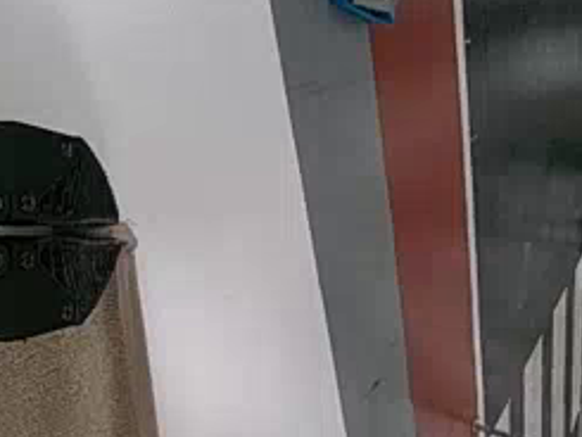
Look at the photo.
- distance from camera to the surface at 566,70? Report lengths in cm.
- 444.4 cm
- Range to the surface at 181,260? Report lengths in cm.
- 29.9 cm
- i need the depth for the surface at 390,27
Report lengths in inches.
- 82.0 in
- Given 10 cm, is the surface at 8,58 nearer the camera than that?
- no
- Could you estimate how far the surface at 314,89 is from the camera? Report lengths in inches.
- 67.6 in
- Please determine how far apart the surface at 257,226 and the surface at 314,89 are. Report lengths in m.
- 1.441 m
